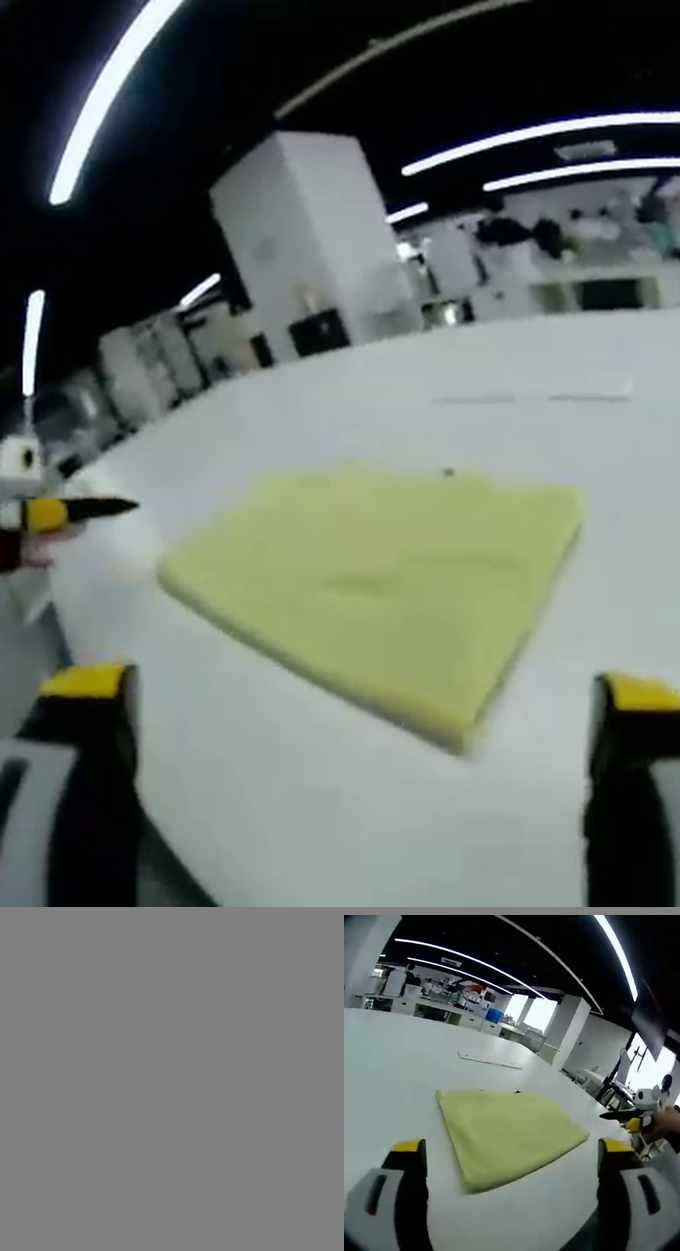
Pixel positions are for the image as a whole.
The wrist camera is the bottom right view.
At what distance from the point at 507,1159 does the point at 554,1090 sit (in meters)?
0.45

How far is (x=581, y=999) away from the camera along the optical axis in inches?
145.22

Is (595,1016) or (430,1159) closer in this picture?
(430,1159)

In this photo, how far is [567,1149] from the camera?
29.6 centimetres

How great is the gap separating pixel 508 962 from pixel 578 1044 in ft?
12.63

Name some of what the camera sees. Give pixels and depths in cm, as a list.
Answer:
- pale yellow garment (507, 1135): 26.9 cm

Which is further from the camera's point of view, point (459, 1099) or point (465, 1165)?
point (459, 1099)

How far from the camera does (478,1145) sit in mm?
218

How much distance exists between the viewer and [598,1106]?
70.7cm

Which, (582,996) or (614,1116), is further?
(582,996)

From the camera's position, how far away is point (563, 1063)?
4.72 m

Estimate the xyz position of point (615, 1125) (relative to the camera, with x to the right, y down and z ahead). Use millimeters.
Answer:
(492, 209, 556)

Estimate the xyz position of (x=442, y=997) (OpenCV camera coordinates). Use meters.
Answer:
(-1.872, -2.269, 3.155)

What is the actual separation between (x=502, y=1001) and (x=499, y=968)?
217.6 centimetres

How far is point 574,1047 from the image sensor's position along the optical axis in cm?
508.8

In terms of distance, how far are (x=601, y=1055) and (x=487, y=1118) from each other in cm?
523.5

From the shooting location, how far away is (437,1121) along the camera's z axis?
226 mm

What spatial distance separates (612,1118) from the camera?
375mm
